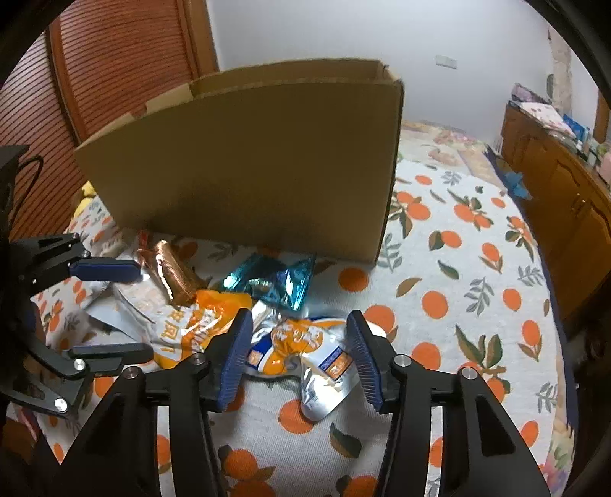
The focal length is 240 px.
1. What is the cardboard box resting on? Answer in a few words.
the table with a printed cloth
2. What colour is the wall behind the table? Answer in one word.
white
3. how far the orange-print cloth located at x=438, y=306 from the cardboard box located at x=248, y=168
(Unit: cm) Tell me briefly.
Estimated: 15.0cm.
4. Estimate the camera's range to the cardboard box located at x=248, y=168. (Unit: cm) Tell me briefly.
Maybe 12.6cm.
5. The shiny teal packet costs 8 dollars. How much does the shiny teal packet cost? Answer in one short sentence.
The shiny teal packet costs 8 dollars.
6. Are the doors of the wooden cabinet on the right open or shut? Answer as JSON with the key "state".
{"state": "shut"}
7. Kindly provide the distance between the silver-and-orange packet located at x=305, y=355 and the teal foil packs located at x=275, y=276. (Unit: cm) Tell me briefly.
Best guess: 5.6cm.
8. Compute the depth of the silver-and-orange packet located at x=305, y=355 in camera coordinates. (Unit: cm) Tell me briefly.
Roughly 11.2cm.
